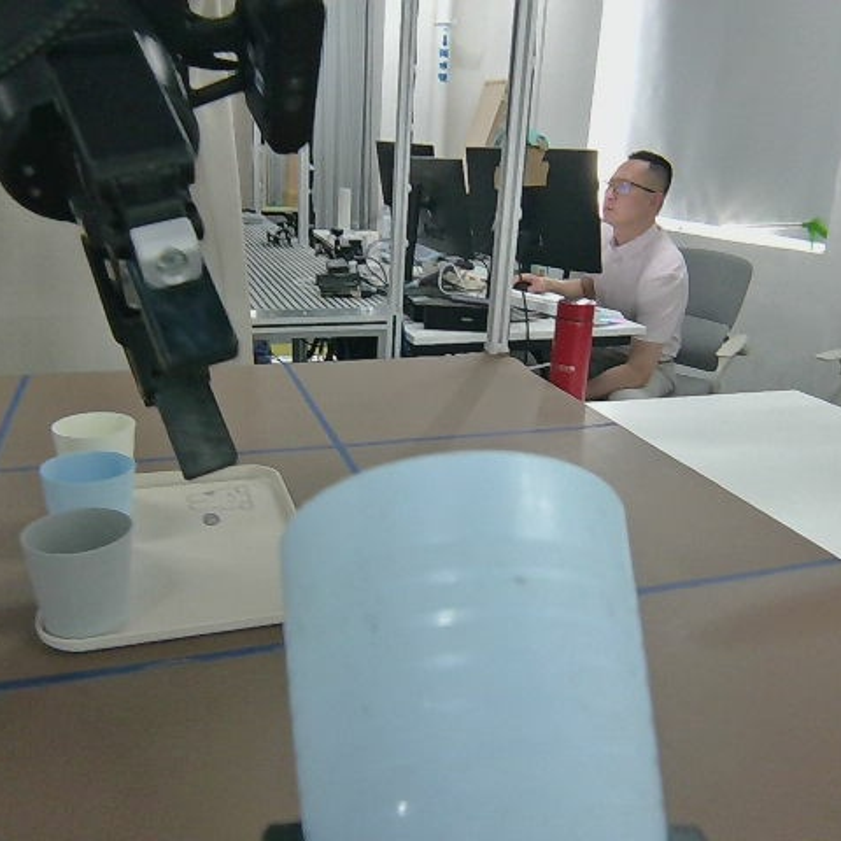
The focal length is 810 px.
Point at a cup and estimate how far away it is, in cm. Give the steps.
Location: (77, 551)
Opposite edges: (75, 508), (75, 636)
Apparent span = 636 - 508 = 128 px
Real span ≈ 9.6 cm
Depth = focal length × real span / apparent span = 810 × 9.6 / 128 = 60.8 cm
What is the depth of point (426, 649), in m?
0.13
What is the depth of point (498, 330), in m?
1.44
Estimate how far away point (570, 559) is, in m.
0.14
